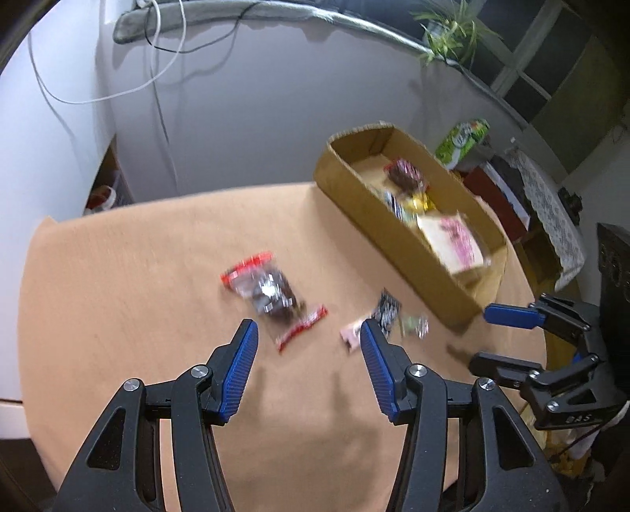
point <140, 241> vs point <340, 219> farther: point <340, 219>
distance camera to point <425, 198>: 12 inches
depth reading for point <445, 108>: 24 inches
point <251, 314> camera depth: 8 inches
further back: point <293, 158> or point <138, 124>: point <293, 158>
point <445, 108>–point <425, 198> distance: 24 inches
